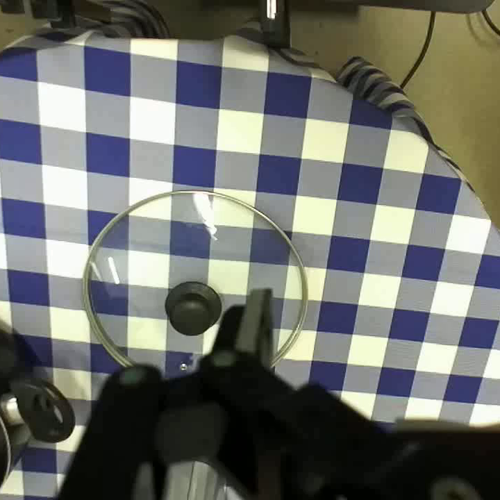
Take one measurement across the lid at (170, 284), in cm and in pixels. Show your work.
Real span ≈ 24.6 cm
Edges: (83, 296), (302, 266)
Span in pixels = √((302 - 83)² + (296 - 266)²) = 221 px
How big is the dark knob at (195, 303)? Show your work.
Real span ≈ 5.5 cm
Edges: (171, 323), (213, 290)
Span in pixels = √((213 - 171)² + (323 - 290)²) = 53 px
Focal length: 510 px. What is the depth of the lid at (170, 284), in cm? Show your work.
Distance from the camera = focal length × real span / span in pixels = 510 × 24.6 / 221 = 56.8 cm
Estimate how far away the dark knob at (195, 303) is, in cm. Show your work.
Distance from the camera = focal length × real span / span in pixels = 510 × 5.5 / 53 = 52.9 cm
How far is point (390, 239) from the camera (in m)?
0.56
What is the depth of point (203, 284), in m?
0.55
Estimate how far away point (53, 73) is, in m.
0.49
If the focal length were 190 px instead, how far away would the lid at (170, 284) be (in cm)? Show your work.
Distance from the camera = focal length × real span / span in pixels = 190 × 24.6 / 221 = 21.1 cm
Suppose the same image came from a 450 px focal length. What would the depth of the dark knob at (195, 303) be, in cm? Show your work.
Distance from the camera = focal length × real span / span in pixels = 450 × 5.5 / 53 = 46.7 cm
